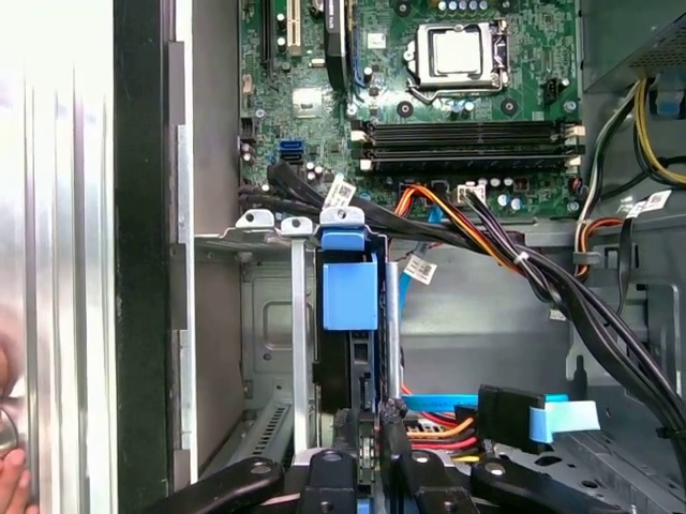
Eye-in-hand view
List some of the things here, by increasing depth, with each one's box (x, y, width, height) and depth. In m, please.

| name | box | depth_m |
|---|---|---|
| black connector with blue tab | [476, 386, 124, 68] | 0.105 |
| black cable bundle | [241, 163, 445, 326] | 0.204 |
| green motherboard | [241, 0, 339, 218] | 0.308 |

